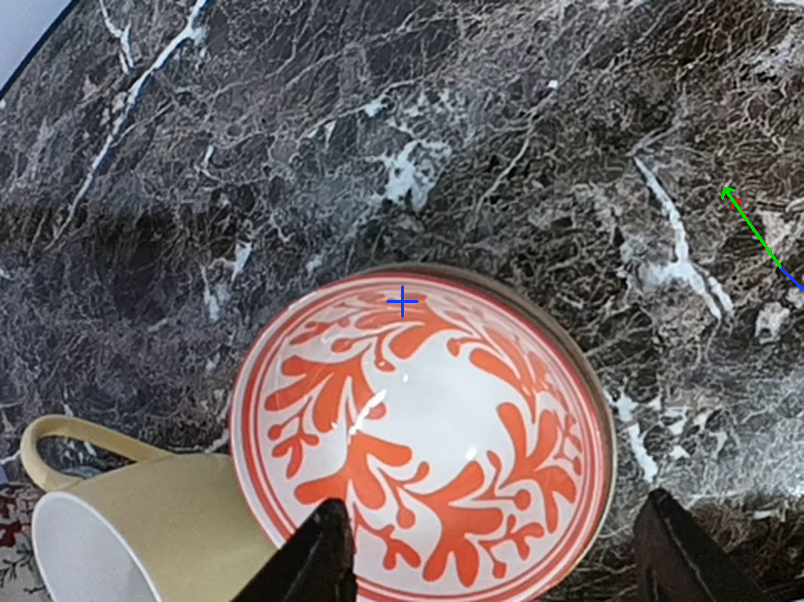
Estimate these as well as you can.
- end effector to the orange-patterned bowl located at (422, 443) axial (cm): 8.7
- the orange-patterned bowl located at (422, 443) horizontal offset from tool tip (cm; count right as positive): -2.5
